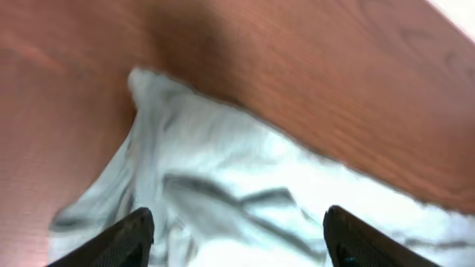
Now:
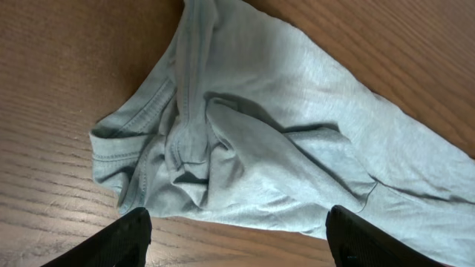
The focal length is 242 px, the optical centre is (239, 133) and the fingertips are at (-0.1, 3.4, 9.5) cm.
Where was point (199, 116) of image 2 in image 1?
[158, 197]
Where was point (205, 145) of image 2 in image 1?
[164, 224]
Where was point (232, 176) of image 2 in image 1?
[189, 254]
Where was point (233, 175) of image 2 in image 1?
[189, 253]
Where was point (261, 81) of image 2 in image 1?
[213, 161]
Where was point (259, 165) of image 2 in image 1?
[211, 242]
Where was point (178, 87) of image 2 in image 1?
[136, 173]
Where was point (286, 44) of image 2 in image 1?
[233, 127]
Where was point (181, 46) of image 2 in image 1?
[136, 143]
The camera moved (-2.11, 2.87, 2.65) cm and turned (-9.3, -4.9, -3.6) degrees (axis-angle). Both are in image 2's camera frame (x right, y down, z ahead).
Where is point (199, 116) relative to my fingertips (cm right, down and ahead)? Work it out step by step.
In image 1: (158, 197)
Lens distortion: small
With the camera's turn undone = (158, 197) rotated by (9.3, 4.9, 3.6) degrees = (180, 151)
Shift in y = 151 − 116 = 35 px
Pixels from centre = 151 − 133 = 18 px
Depth = (focal length × move down − pixels from centre × move ahead) ÷ shift = (242 × 2.87 − 18 × 2.65) ÷ 35 = (694.54 − 47.7) ÷ 35 = 646.84 ÷ 35 = 18.5 cm
Right of the camera = (x − centre x) × depth ÷ focal length = (199 − 239) × 18.5 ÷ 242 = -3.1 cm
Down from the camera = (y − centre y) × depth ÷ focal length = (116 − 133) × 18.5 ÷ 242 = -1.3 cm
Offset = (right, down, depth) − fingertips = (-3.1, -1.3, 18.5) − (-0.1, 3.4, 9.5) = (-3.0, -4.7, 9.0) cm
Between the fingers? no
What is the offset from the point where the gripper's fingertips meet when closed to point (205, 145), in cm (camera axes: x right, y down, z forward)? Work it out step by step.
In image 1: (164, 224)
Lens distortion: small
With the camera's turn undone = (164, 224) rotated by (9.3, 4.9, 3.6) degrees = (185, 176)
Shift in y = 176 − 145 = 31 px
Pixels from centre = 176 − 133 = 43 px
Depth = (focal length × move down − pixels from centre × move ahead) ÷ shift = (242 × 2.87 − 43 × 2.65) ÷ 31 = (694.54 − 113.95) ÷ 31 = 580.59 ÷ 31 = 18.7 cm
Right of the camera = (x − centre x) × depth ÷ focal length = (205 − 239) × 18.7 ÷ 242 = -2.6 cm
Down from the camera = (y − centre y) × depth ÷ focal length = (145 − 133) × 18.7 ÷ 242 = 0.9 cm
Offset = (right, down, depth) − fingertips = (-2.6, 0.9, 18.7) − (-0.1, 3.4, 9.5) = (-2.5, -2.5, 9.2) cm
Between the fingers? no
